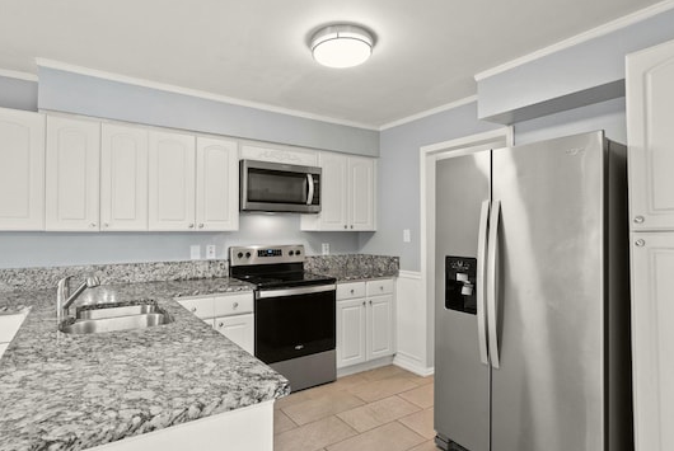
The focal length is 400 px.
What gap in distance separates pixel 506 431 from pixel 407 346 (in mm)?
1870

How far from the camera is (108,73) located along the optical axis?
2815mm

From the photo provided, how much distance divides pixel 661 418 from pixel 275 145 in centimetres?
320

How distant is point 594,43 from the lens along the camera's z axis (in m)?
2.26

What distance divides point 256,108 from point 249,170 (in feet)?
1.87

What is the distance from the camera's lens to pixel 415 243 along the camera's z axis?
3.90m

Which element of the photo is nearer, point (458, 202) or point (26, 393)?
point (26, 393)

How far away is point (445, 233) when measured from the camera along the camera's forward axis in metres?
2.45

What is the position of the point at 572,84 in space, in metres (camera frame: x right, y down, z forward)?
(1.35, -0.81, 2.35)

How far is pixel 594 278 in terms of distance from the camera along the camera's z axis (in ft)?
5.83

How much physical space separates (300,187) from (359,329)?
1441 millimetres

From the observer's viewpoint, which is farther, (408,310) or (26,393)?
(408,310)

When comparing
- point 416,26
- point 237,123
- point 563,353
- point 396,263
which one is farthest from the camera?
point 396,263

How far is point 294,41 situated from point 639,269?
2.10 m

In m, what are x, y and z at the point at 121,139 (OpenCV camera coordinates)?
(-1.54, -0.61, 2.87)

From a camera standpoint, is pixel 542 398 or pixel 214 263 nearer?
pixel 542 398

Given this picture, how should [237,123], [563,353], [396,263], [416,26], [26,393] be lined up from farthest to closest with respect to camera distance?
1. [396,263]
2. [237,123]
3. [416,26]
4. [563,353]
5. [26,393]

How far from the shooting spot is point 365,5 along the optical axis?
2.01 meters

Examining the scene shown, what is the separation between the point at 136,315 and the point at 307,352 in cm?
159

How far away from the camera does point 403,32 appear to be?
7.45ft

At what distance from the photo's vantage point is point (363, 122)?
4.18 meters

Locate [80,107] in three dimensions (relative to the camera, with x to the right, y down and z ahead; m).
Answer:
(-1.73, -0.80, 2.73)

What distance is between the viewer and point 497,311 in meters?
2.11
